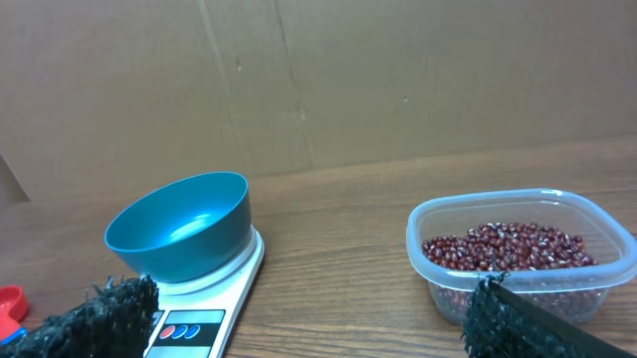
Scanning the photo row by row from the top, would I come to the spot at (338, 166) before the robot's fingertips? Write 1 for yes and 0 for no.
1
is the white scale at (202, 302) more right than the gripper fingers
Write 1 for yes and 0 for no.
0
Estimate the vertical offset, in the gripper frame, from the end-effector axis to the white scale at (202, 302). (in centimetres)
19.1 cm down
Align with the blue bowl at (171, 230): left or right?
left
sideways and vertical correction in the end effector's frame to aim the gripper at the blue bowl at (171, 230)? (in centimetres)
19.9 cm left / 17.7 cm down
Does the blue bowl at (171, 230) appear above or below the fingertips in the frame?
above
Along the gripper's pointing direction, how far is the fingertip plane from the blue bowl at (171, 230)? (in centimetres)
29.8 cm
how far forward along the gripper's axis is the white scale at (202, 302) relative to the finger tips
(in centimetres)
18.3 cm
